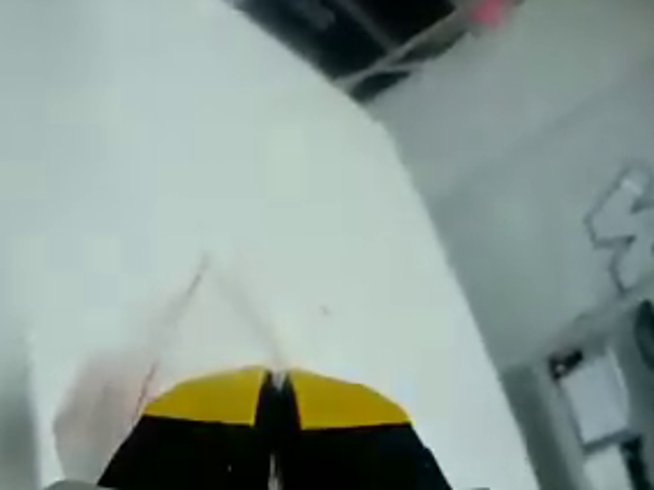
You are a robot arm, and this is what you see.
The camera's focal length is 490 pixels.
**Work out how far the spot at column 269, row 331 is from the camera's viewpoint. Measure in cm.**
roughly 39.1 centimetres

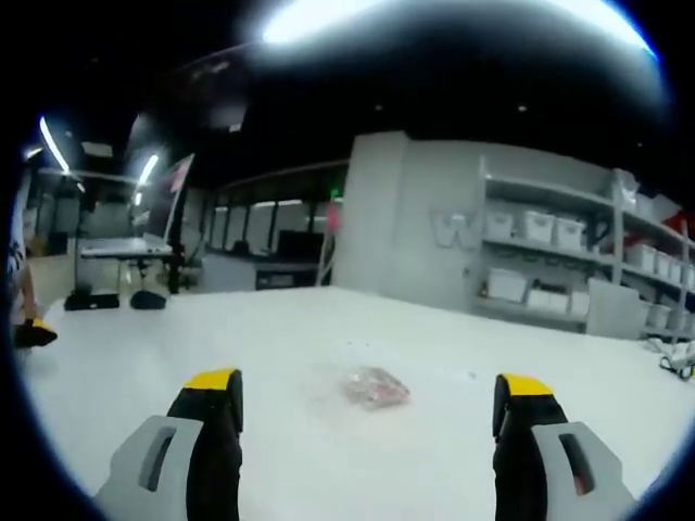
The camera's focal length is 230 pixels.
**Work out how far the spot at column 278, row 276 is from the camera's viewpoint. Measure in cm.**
roughly 230.8 centimetres

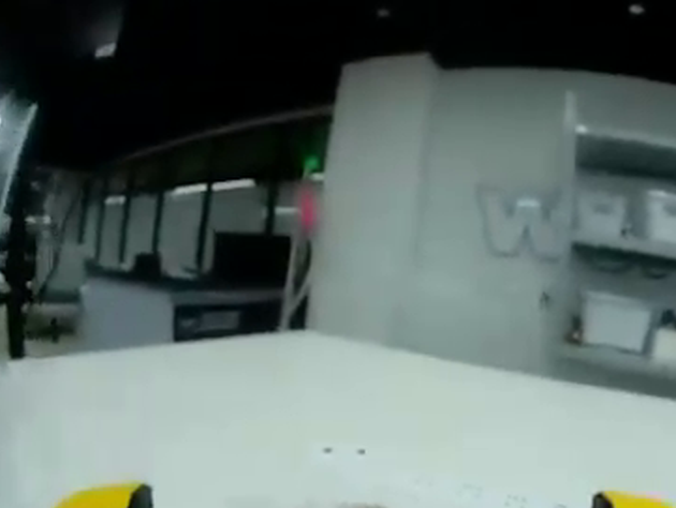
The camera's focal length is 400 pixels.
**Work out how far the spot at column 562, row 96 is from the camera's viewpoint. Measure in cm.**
roughly 237.2 centimetres

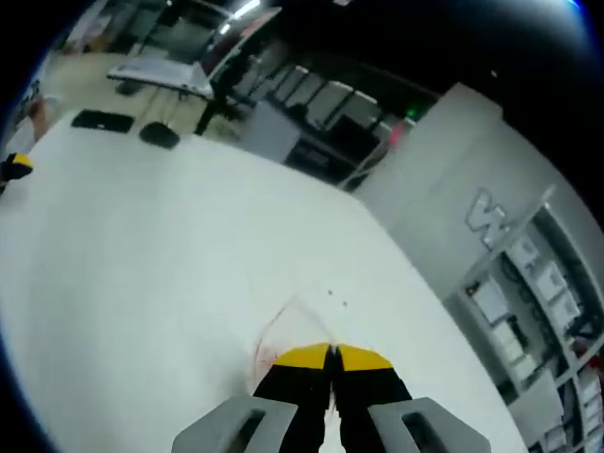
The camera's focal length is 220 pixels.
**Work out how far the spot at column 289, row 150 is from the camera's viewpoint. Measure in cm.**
roughly 206.0 centimetres

